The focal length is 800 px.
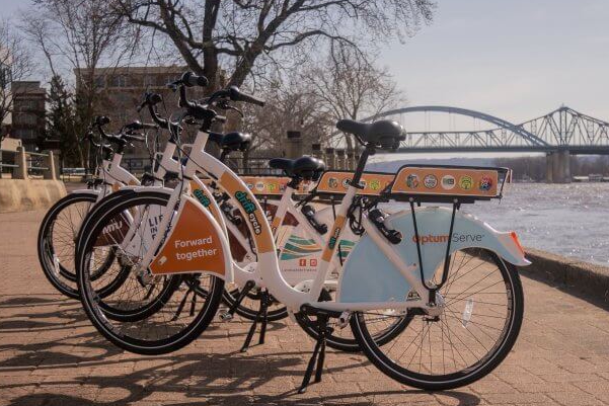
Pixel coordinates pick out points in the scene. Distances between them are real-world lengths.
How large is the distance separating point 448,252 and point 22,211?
60.1 ft

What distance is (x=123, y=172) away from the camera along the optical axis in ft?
19.6

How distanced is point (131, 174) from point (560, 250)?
1192 centimetres

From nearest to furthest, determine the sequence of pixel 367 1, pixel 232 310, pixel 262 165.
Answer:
1. pixel 232 310
2. pixel 367 1
3. pixel 262 165

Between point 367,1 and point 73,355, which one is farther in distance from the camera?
point 367,1

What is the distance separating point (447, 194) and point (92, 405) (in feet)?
6.15

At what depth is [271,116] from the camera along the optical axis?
50477 millimetres

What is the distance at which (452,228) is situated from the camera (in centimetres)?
380

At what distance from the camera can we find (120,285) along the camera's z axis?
4663 mm

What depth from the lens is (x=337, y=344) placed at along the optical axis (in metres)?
4.50

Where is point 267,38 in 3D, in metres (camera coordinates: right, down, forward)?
(-0.94, -4.11, 20.17)

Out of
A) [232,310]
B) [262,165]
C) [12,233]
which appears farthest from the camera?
[262,165]

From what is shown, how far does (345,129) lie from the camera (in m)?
3.83

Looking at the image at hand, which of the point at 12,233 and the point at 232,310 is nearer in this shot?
the point at 232,310

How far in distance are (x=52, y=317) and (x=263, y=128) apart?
131ft

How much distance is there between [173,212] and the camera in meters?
4.13

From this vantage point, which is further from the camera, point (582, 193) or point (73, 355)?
point (582, 193)

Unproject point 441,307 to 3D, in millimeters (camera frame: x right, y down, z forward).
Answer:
(645, 492, 3799)

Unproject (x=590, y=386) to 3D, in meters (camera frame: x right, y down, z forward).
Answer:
(1.40, 0.90, 3.96)

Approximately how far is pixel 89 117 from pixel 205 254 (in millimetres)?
39180

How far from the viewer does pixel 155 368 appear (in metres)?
4.24

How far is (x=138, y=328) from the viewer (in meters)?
4.56

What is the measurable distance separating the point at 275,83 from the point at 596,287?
14519mm
